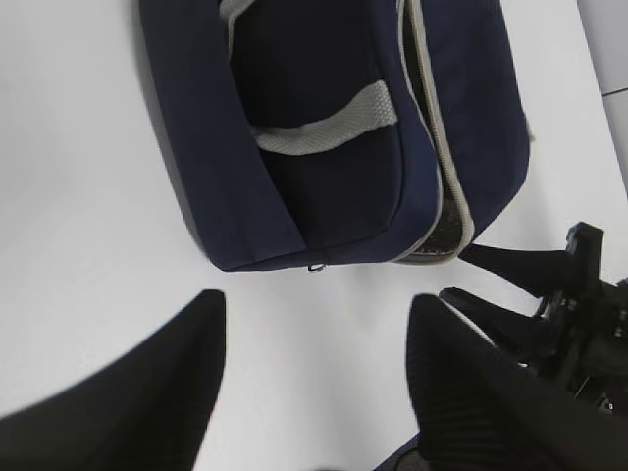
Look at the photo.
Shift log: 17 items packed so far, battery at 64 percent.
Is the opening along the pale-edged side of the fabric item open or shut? Partly open
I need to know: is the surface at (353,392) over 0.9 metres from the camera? No
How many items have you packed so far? 17 items
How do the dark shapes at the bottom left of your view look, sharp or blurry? Blurry, out of focus
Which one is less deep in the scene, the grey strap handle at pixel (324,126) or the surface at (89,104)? grey strap handle at pixel (324,126)
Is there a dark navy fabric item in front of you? Yes, there is.
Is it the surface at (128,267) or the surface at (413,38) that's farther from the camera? surface at (128,267)
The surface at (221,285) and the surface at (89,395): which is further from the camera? surface at (221,285)
